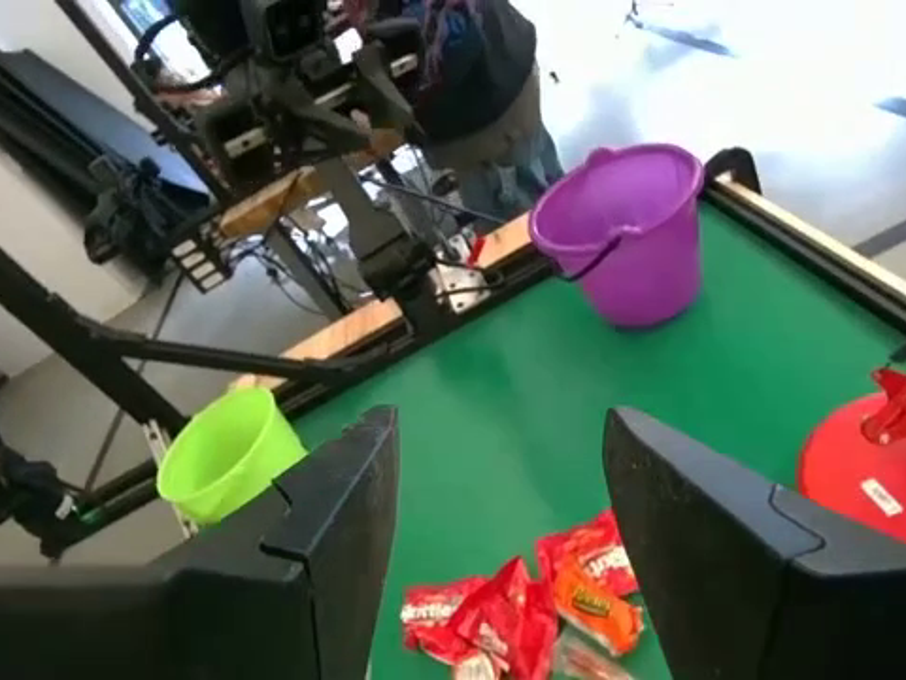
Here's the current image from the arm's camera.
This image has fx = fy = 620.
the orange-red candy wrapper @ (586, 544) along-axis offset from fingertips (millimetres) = 289
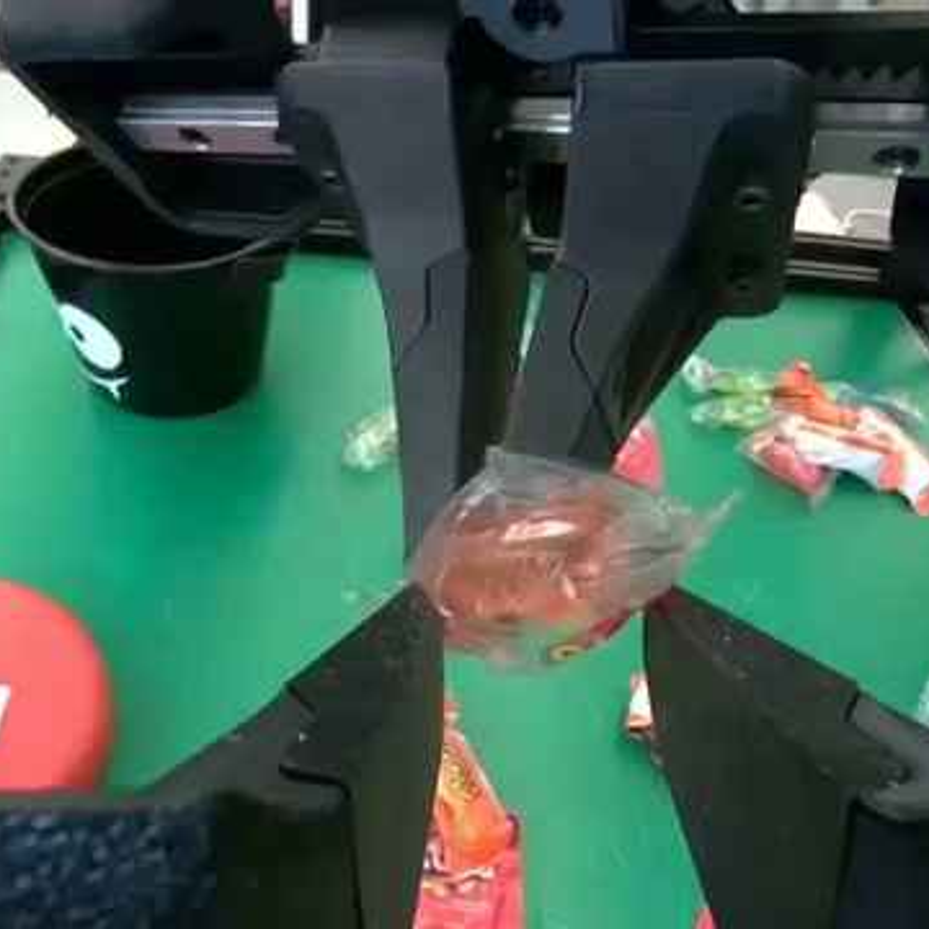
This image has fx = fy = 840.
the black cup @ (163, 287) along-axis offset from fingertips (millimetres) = 332
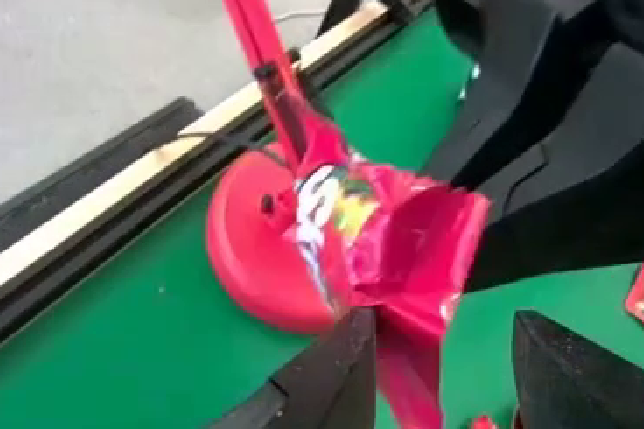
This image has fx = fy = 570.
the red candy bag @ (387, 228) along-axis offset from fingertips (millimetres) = 12
